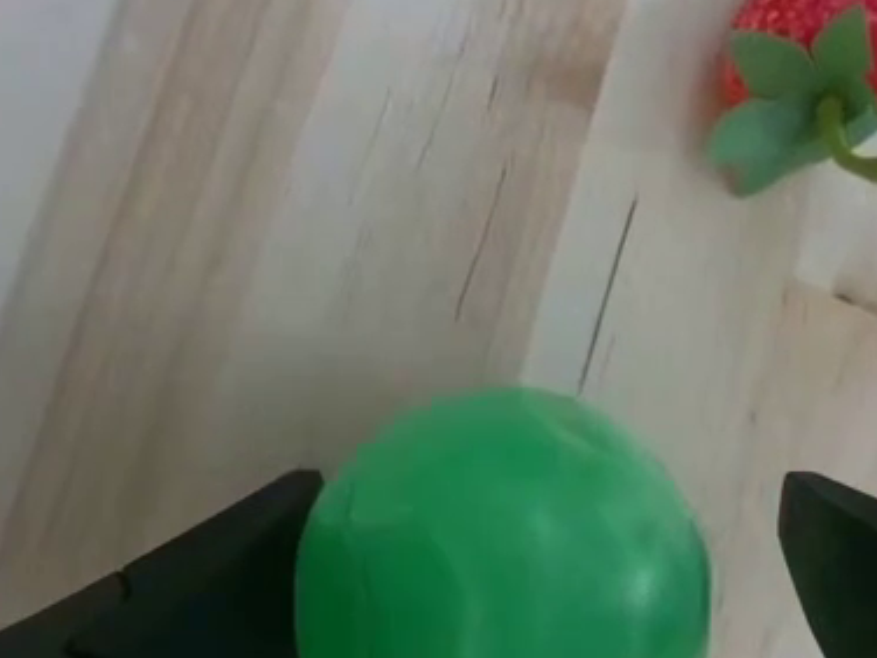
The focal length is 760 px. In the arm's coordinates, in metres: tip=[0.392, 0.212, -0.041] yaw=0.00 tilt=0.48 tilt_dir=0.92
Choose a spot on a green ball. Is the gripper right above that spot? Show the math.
Green ball: at (504, 589)
Going straight down, the gripper lands at: (578, 507)
Error right in the picture ≈ -0.020 m
Error up in the picture ≈ -0.003 m
Picture right, in the arm's axes = (cos(yaw), sin(yaw)) = (cos(0.00), sin(0.00)) = (1.000, 0.000)
Picture up, in the arm's axes = (-sin(yaw), cos(yaw)) = (0.000, 1.000)
Move = error right · picture right + error up · picture up = -0.020 · (1.000, 0.000) + (-0.003) · (0.000, 1.000) = (-0.020, -0.003) m
Target = tip + move = (0.392, 0.212) + (-0.020, -0.003) = (0.372, 0.209) m
Distance to move = √((-0.020)² + (-0.003)²) = 0.02022 m
Lined up (within 0.02 m)? 0.02022 ≥ 0.02, so no
